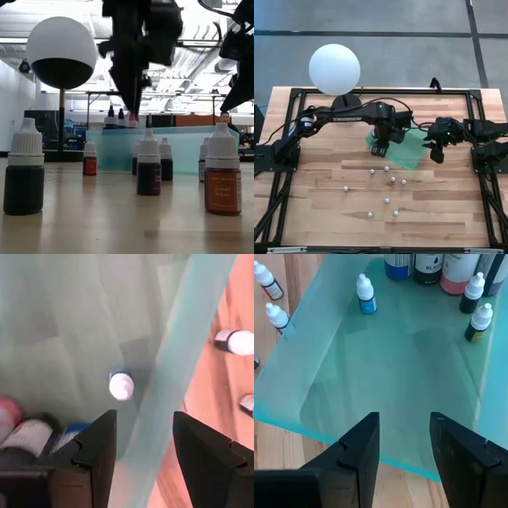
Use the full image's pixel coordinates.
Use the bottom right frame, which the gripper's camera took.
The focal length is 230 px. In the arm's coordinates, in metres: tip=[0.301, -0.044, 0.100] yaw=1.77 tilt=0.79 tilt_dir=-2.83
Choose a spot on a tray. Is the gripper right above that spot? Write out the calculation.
Tray: pixel (389, 360)
Where the gripper would land: (409, 453)
Error right in the picture ~ -0.018 m
Error up in the picture ~ 0.097 m
Picture right, in the arm's axes = (cos(yaw), sin(yaw)) = (cos(1.77), sin(1.77)) = (-0.198, 0.980)
Picture up, in the arm's axes = (-sin(yaw), cos(yaw)) = (-0.980, -0.198)
Move = error right * picture right + error up * picture up = -0.018 * (-0.198, 0.980) + 0.097 * (-0.980, -0.198) = (-0.091, -0.037) m
Target = tip + move = (0.301, -0.044) + (-0.091, -0.037) = (0.210, -0.081) m
Distance to move = sqrt((-0.091)**2 + (-0.037)**2) = 0.098 m
Lined up (within 0.02 m)? 0.098 >= 0.02, so no
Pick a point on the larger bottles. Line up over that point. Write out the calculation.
Larger bottles: pixel (427, 264)
Where the gripper would land: (409, 453)
Error right in the picture ~ 0.027 m
Error up in the picture ~ 0.191 m
Picture right, in the arm's axes = (cos(yaw), sin(yaw)) = (cos(1.77), sin(1.77)) = (-0.198, 0.980)
Picture up, in the arm's axes = (-sin(yaw), cos(yaw)) = (-0.980, -0.198)
Move = error right * picture right + error up * picture up = 0.027 * (-0.198, 0.980) + 0.191 * (-0.980, -0.198) = (-0.193, -0.011) m
Target = tip + move = (0.301, -0.044) + (-0.193, -0.011) = (0.108, -0.055) m
Distance to move = sqrt((-0.193)**2 + (-0.011)**2) = 0.193 m
Lined up before moving (within 0.02 m)? 0.193 >= 0.02, so no
